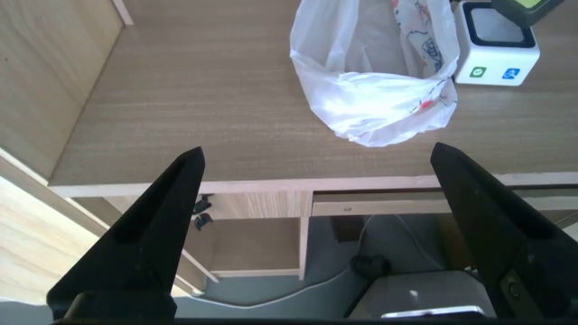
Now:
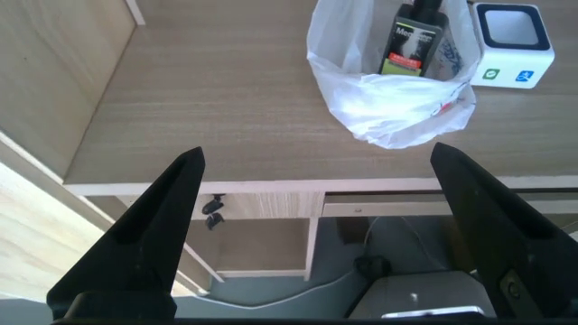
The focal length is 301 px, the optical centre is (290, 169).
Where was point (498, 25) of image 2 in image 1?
[484, 23]
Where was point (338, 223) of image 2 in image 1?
[332, 222]
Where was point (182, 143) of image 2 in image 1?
[170, 143]
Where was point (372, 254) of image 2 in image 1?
[368, 253]
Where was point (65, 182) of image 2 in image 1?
[50, 184]
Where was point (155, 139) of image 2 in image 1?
[142, 140]
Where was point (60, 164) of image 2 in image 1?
[44, 166]
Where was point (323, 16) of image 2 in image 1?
[310, 15]
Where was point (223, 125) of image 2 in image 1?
[210, 125]
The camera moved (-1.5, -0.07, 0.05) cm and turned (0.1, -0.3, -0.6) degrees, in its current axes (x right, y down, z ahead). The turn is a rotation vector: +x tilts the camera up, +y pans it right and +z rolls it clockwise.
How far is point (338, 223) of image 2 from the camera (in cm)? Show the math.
Match in image 1: (332, 222)
Lens distortion: small
Corrected for the turn = (332, 222) rotated by (-0.1, 0.3, 0.6) degrees = (333, 223)
Parallax in x = 333 - 338 = -5 px, too small to triangulate
Estimated depth ~ 102.6 cm
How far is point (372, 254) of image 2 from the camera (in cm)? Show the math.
Match in image 1: (368, 253)
Lens distortion: small
Corrected for the turn = (368, 253) rotated by (-0.1, 0.3, 0.6) degrees = (369, 255)
Parallax in x = 369 - 372 = -3 px, too small to triangulate
Estimated depth ~ 96.4 cm
